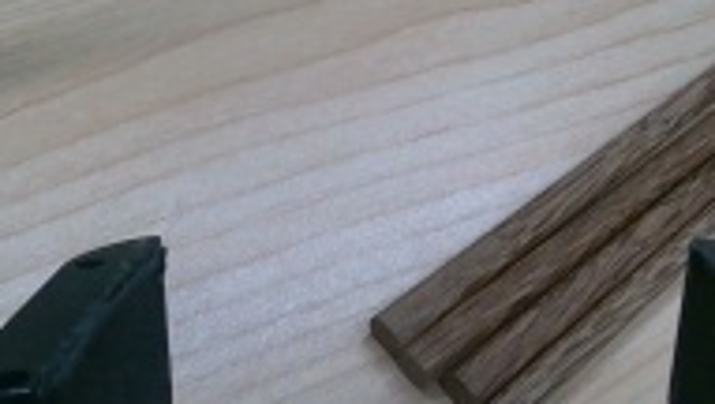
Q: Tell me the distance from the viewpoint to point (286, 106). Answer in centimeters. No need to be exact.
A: 16 centimeters
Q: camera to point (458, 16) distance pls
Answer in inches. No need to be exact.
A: 7 inches
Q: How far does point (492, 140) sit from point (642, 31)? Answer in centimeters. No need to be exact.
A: 5 centimeters
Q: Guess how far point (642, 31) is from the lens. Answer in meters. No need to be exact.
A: 0.19 meters
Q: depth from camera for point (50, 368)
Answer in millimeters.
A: 68 millimeters
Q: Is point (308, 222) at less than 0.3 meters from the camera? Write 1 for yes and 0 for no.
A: 1
